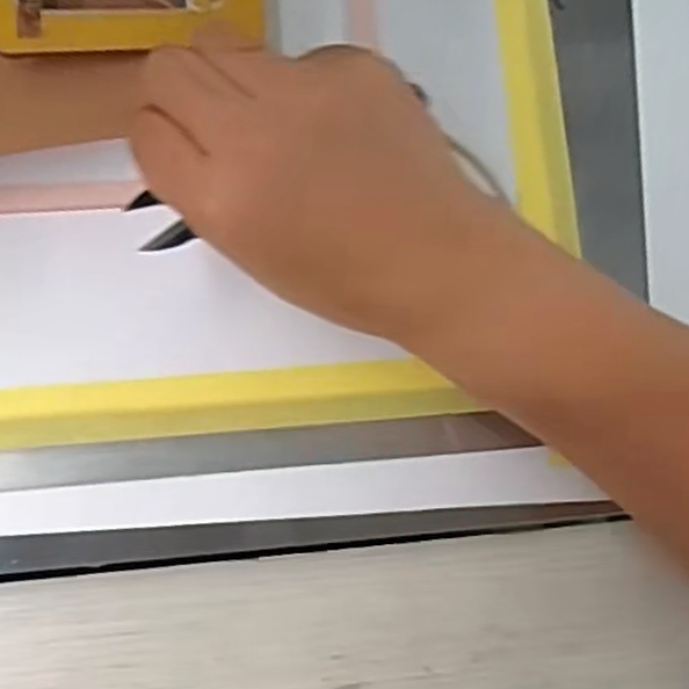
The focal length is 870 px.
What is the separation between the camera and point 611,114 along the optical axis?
41.4cm

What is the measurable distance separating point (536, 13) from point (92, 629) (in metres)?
0.32

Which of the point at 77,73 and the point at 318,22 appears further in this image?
the point at 318,22

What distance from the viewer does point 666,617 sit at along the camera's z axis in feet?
1.21

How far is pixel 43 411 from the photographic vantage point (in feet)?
1.04

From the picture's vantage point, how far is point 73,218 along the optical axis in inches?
13.84

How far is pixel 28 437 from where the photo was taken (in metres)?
0.32

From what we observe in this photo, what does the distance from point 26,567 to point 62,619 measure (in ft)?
0.10

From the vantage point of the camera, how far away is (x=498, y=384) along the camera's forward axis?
1.031 feet

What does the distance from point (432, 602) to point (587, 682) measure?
73 mm

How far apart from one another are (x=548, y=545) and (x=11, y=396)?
0.22 m

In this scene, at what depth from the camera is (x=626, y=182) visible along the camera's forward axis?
406 mm

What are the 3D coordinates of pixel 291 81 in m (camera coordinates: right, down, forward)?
(-0.018, -0.077, 0.282)

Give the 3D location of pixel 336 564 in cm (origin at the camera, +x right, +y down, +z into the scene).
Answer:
(-0.3, 9.1, 34.9)

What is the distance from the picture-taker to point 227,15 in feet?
1.21

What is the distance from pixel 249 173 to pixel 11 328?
124mm

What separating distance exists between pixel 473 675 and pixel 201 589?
0.382 feet

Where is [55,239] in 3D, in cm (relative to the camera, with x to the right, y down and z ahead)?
(-11.6, -4.1, 34.8)

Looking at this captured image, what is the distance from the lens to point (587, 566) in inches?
14.39
